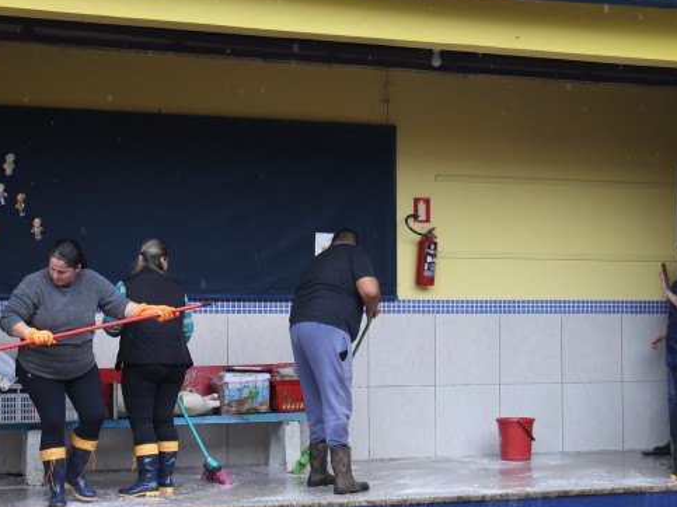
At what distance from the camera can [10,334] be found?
6766 mm

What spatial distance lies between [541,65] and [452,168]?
43.3 inches

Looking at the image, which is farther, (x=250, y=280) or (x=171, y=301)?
(x=250, y=280)

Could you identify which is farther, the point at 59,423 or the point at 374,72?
the point at 374,72

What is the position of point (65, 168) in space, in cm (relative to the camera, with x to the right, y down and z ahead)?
(-196, -61, 856)

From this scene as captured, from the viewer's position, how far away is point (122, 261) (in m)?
8.69

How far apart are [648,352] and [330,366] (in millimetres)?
3721

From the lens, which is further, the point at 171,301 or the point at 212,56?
the point at 212,56

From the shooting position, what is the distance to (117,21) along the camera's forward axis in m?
6.85

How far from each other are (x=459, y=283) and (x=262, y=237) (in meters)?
1.66

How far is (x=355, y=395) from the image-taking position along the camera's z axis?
9.14 m

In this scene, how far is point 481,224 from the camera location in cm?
961

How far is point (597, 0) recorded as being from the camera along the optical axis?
7.72 m

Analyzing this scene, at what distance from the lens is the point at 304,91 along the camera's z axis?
9235 millimetres

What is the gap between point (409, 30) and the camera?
24.3 ft

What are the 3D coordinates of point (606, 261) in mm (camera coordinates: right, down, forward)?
(2245, 65, 9967)

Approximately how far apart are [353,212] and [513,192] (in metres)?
1.41

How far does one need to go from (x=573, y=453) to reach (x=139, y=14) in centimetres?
511

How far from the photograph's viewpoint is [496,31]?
25.0 ft

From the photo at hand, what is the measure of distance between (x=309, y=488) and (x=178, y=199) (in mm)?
2482

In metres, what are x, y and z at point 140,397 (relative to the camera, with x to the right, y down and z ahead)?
(-1.21, 0.88, 7.30)
